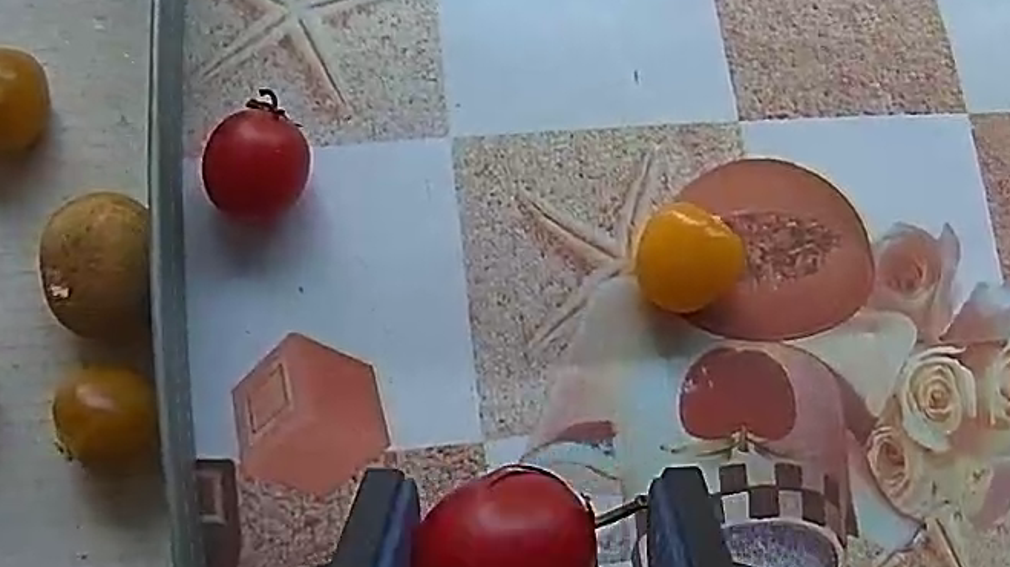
Trimming one side off the image so that the yellow tomato at pixel (685, 255) stays in, which side goes, the left or right? left
If the photo is trimmed a little at a time from the top, which of the red cherry tomato at pixel (505, 552) or the yellow tomato at pixel (685, 255) gets cut off first? the yellow tomato
If the yellow tomato at pixel (685, 255) had been mistakenly moved to exactly where the red cherry tomato at pixel (505, 552) is, which way would it need to go back in the image, right or left? right
